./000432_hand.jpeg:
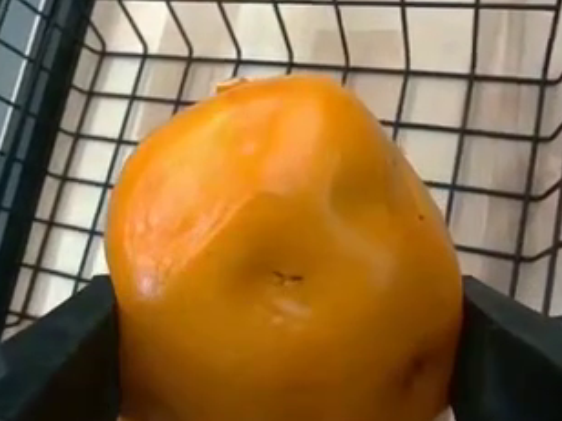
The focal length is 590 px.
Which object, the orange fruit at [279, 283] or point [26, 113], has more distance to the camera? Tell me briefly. Looks like point [26, 113].
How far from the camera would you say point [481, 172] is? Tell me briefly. About 255 millimeters from the camera.
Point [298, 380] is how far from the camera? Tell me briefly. Close to 83 millimeters.
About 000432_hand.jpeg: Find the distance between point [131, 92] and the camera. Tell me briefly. Estimated at 315 millimeters.
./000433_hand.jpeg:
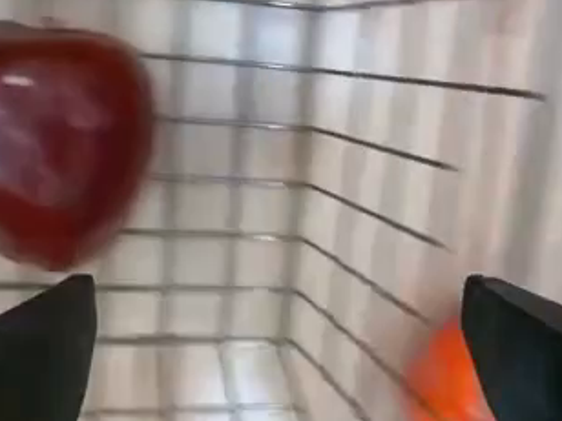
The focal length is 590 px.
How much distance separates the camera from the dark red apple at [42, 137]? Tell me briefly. 170 millimeters, roughly.
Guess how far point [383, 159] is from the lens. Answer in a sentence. Its depth is about 275 millimeters.
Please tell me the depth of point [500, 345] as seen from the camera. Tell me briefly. Estimated at 98 millimeters.
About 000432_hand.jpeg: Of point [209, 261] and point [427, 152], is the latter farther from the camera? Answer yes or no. yes
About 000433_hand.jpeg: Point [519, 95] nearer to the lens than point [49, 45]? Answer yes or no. no
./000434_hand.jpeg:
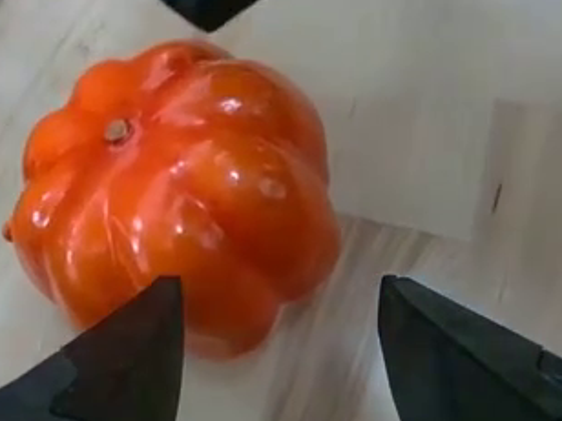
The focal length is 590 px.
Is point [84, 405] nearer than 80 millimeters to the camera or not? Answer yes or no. yes
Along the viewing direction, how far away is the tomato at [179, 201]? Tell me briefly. Approximately 114 millimeters.
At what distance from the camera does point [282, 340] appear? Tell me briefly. Close to 167 millimeters.
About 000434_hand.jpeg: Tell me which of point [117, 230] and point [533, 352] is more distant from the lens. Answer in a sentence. Point [117, 230] is more distant.
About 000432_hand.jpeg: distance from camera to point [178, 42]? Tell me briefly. Estimated at 316 millimeters.
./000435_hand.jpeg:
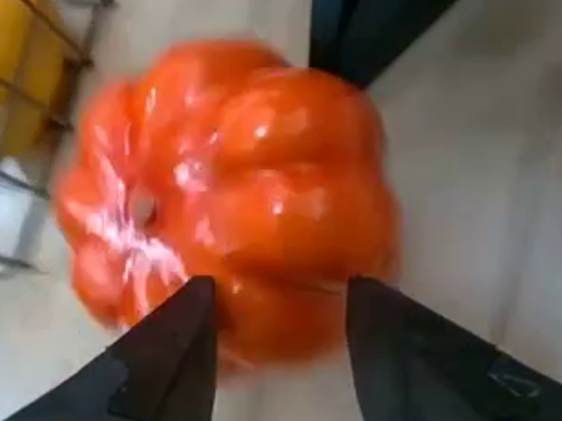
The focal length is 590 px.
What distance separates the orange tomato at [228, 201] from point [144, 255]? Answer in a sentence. The distance is about 22 millimeters.
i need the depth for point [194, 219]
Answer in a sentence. I'd say 115 millimeters.
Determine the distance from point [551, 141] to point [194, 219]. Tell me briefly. Looks like 96 millimeters.
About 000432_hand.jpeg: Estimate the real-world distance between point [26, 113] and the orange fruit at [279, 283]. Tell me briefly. About 274 millimeters, straight-line.
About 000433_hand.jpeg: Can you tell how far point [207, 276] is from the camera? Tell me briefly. 268 millimeters from the camera.
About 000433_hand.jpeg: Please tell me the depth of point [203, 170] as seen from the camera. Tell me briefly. Maybe 255 millimeters.
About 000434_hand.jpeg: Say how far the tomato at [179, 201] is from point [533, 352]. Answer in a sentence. My estimate is 66 millimeters.
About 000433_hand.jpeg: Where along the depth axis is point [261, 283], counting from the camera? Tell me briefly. Looks like 275 millimeters.
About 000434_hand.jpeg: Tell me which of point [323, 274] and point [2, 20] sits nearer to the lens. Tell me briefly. Should be point [323, 274].
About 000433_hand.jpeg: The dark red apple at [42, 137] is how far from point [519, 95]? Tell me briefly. Straight line: 217 millimeters.
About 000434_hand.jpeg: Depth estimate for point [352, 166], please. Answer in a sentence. That's 184 millimeters.
